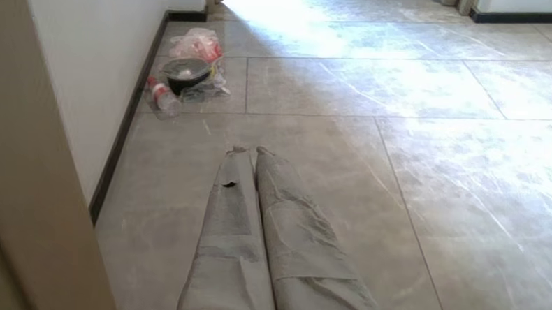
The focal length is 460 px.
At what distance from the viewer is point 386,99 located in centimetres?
158.8

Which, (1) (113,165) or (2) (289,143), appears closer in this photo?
(1) (113,165)

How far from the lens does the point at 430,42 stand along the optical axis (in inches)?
78.03

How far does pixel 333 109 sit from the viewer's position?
152.3cm

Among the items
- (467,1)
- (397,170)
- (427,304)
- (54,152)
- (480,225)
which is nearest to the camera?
(54,152)

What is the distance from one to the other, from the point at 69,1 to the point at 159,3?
3.315ft

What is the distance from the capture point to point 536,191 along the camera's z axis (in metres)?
1.249

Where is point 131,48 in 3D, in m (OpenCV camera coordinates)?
(-0.462, -0.339, 1.431)

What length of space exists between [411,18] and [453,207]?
1.251 meters

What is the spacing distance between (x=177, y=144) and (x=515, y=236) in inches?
34.80

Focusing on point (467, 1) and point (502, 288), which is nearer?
point (502, 288)

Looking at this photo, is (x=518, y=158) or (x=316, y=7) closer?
(x=518, y=158)

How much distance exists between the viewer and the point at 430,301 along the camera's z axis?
0.946 meters

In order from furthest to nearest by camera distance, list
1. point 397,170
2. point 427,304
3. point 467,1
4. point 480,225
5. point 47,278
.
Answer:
point 467,1
point 397,170
point 480,225
point 427,304
point 47,278

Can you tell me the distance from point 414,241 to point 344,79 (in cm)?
77.0

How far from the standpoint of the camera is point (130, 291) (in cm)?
89.7

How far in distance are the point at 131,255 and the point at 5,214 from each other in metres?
0.699

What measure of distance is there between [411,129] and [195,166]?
0.664 m

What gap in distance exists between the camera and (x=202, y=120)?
4.694ft

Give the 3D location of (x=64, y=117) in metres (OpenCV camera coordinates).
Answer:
(-0.429, -0.077, 0.887)

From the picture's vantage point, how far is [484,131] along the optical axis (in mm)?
1461

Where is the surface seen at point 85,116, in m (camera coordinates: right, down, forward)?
(-0.439, -0.089, 1.015)

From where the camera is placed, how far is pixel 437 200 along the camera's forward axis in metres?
1.198
